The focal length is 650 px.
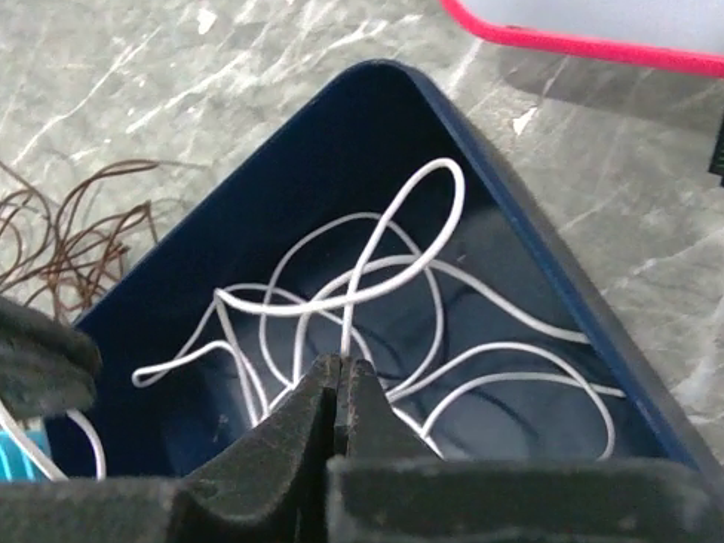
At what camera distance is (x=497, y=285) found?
21.2 cm

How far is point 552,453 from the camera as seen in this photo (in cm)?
19.2

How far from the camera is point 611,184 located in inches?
7.95

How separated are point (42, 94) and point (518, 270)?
1.054ft

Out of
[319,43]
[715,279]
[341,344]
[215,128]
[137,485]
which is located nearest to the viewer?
[137,485]

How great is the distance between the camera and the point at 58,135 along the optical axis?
372 millimetres

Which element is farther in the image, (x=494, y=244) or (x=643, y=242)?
(x=494, y=244)

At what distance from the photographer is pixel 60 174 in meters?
0.364

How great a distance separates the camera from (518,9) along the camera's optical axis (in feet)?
0.647

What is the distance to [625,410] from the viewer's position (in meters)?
0.183

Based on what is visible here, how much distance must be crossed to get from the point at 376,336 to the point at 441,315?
0.088 feet

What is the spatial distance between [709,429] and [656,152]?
83 mm

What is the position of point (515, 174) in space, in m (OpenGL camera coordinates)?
(0.052, 0.033, -0.219)

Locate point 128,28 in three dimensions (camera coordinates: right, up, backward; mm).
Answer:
(-127, 132, -356)

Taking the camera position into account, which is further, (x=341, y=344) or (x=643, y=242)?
(x=341, y=344)

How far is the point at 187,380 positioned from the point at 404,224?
119 mm

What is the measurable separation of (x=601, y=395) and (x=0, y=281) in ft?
1.106

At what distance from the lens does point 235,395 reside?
0.861 ft

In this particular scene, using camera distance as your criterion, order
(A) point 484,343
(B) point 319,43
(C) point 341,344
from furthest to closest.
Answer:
(B) point 319,43 → (C) point 341,344 → (A) point 484,343

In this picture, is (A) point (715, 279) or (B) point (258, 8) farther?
(B) point (258, 8)

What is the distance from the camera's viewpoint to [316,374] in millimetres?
126

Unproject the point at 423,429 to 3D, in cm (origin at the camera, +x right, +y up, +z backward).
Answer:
(2.1, -5.3, -21.5)

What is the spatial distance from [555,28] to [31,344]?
6.52 inches
